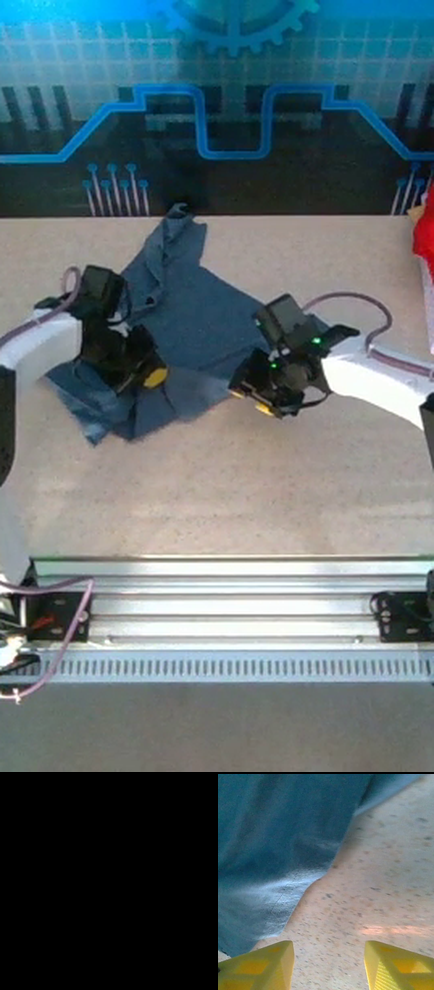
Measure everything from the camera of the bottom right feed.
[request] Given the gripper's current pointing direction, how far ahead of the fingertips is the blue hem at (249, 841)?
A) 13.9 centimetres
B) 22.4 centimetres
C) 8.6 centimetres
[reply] C) 8.6 centimetres
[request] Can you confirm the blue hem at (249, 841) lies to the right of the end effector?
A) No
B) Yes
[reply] A) No
